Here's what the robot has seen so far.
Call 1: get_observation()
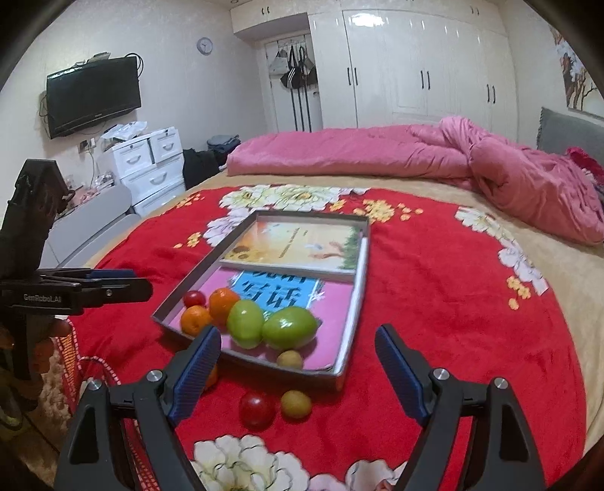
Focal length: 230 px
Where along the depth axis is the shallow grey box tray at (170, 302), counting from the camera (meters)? 0.263
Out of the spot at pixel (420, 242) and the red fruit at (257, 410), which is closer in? red fruit at (257, 410)
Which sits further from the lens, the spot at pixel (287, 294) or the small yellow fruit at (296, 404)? spot at pixel (287, 294)
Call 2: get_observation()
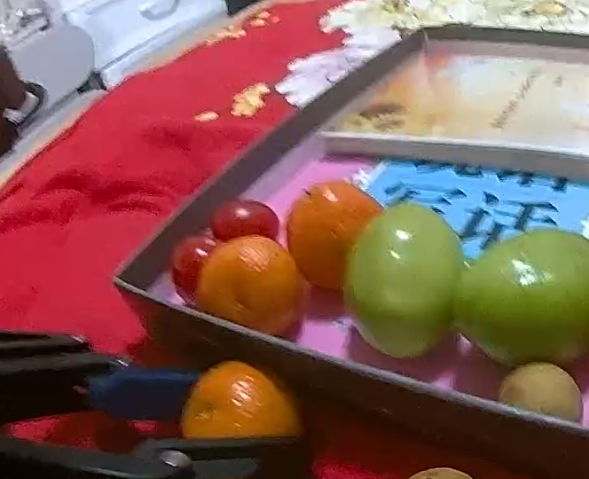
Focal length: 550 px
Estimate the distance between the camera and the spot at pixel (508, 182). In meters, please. 0.242
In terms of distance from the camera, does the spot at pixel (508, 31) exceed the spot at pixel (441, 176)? yep
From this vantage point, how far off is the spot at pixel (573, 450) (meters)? 0.111
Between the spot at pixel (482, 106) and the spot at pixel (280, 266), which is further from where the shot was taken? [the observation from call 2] spot at pixel (482, 106)
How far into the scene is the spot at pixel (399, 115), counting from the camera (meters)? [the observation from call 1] 1.984
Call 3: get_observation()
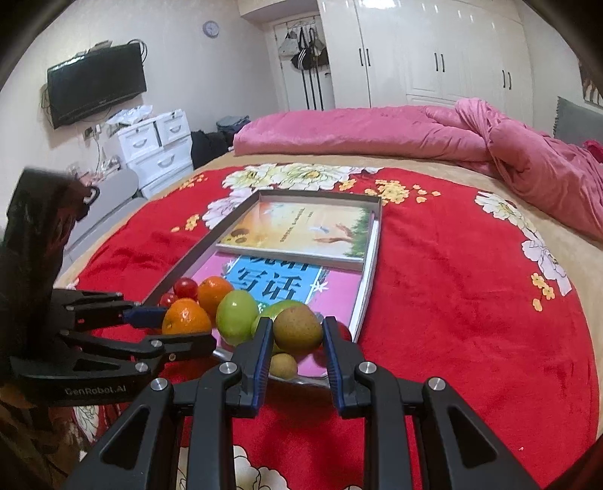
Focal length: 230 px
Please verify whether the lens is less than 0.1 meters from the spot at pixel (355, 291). nope
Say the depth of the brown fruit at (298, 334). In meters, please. 0.108
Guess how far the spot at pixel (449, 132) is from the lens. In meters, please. 0.512
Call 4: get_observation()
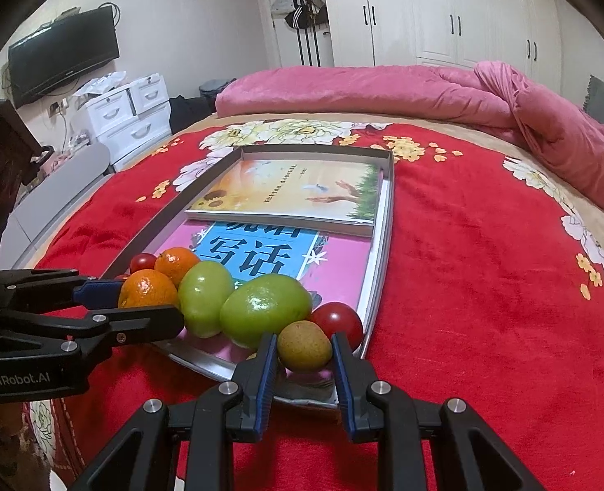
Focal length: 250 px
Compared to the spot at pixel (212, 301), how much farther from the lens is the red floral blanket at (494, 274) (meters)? 0.021
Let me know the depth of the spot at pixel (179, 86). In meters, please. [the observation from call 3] 1.424
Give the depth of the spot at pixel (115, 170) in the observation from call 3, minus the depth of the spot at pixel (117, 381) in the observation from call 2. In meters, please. 0.815
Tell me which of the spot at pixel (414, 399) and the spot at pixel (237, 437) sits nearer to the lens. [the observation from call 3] spot at pixel (414, 399)
